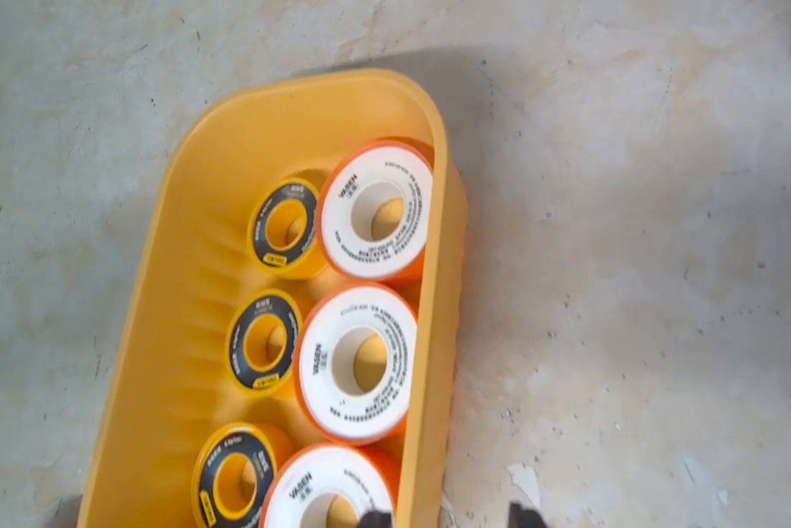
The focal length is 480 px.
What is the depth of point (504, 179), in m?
0.253
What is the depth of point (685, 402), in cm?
20.0
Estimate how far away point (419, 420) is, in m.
0.170
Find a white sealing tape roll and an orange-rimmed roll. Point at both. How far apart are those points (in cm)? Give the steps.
White sealing tape roll: pixel (353, 394), depth ≈ 22.9 cm
Orange-rimmed roll: pixel (377, 191), depth ≈ 24.9 cm
Gap in the image plane ≈ 9.3 cm
Depth gap = 24.9 − 22.9 = 2.0 cm
Straight-line distance = √(gap in the image plane² + depth gap²) = √(9.3² + 2.0²) = 9.5 cm
